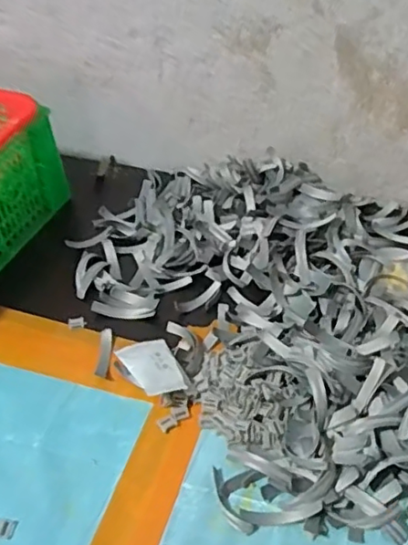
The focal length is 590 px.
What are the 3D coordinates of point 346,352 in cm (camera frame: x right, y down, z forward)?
(11.0, 6.2, 44.1)

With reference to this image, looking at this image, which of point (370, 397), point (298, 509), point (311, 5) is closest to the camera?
point (298, 509)

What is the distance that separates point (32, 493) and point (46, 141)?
1.154 ft

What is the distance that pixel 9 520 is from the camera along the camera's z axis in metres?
0.38

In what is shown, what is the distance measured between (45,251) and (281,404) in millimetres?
350

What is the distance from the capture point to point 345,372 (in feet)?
1.40

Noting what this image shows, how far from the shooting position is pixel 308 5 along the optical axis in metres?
0.54

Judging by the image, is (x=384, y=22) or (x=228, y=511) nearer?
(x=228, y=511)

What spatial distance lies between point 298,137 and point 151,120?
16.1 centimetres

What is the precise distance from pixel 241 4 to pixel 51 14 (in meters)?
0.20

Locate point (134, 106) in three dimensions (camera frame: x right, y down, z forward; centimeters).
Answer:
(-7.2, -17.4, 66.2)

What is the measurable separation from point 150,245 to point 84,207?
132 millimetres

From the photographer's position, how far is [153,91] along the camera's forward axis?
0.64 metres

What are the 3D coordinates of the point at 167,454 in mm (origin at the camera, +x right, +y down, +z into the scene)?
(-26, 130, 412)

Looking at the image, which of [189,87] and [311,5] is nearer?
[311,5]

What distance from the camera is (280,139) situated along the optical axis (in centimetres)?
62.5

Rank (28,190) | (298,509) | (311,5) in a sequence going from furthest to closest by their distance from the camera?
(28,190), (311,5), (298,509)

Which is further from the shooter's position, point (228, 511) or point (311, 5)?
point (311, 5)

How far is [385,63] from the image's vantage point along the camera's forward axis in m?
0.54

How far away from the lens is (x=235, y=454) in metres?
0.41

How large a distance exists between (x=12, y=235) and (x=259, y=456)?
338 millimetres

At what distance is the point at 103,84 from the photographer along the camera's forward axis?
0.66m

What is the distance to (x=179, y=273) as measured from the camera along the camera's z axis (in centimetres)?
55.3
